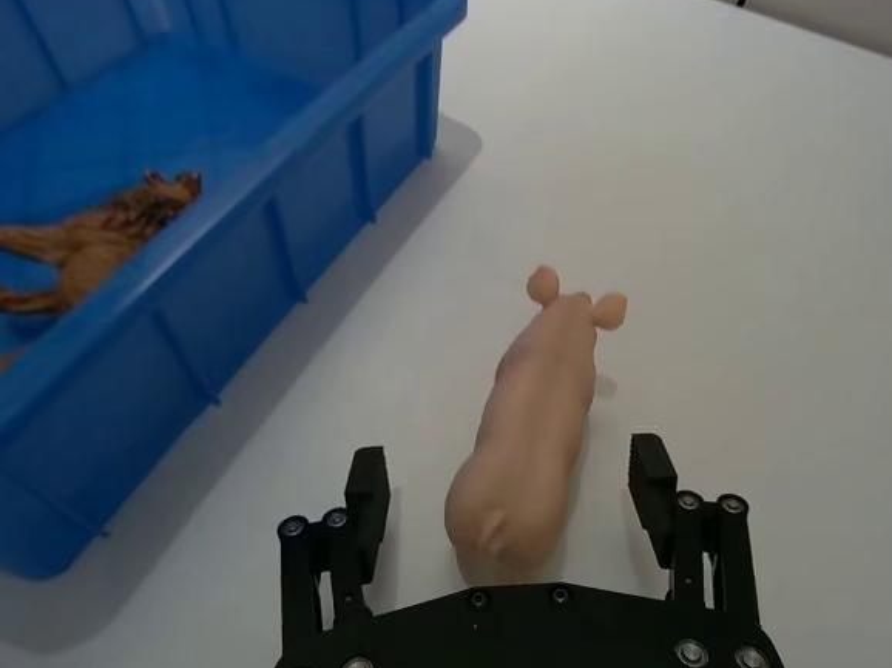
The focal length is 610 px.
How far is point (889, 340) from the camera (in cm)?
23.8
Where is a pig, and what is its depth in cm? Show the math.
Position in the image: (533, 395)
Edges: (482, 415), (581, 451)
Apparent size = sqrt((581 - 482)^2 + (451 - 415)^2) = 105 px
True size: about 2.7 cm
Depth = focal length * true size / apparent size = 610 * 2.7 / 105 = 15.7 cm
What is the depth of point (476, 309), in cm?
22.8
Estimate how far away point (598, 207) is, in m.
0.27
